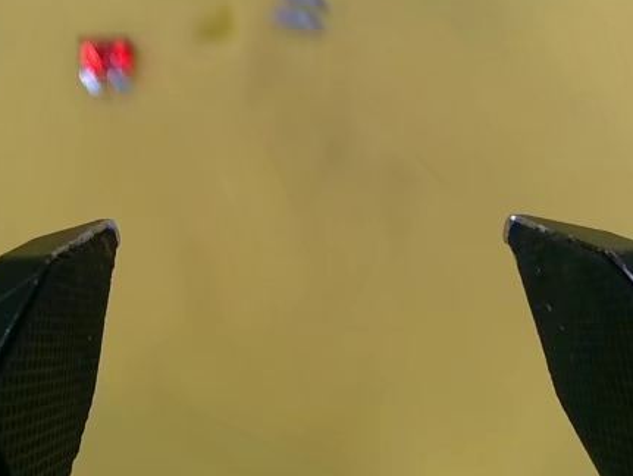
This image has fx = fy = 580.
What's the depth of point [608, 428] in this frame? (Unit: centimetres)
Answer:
About 8.0 centimetres
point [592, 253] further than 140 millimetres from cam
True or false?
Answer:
False
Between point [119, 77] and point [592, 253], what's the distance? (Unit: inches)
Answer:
About 6.3 inches
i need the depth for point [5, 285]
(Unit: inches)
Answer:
About 2.6 inches
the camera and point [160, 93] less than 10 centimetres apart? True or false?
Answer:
False
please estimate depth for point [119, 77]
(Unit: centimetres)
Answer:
About 18.8 centimetres
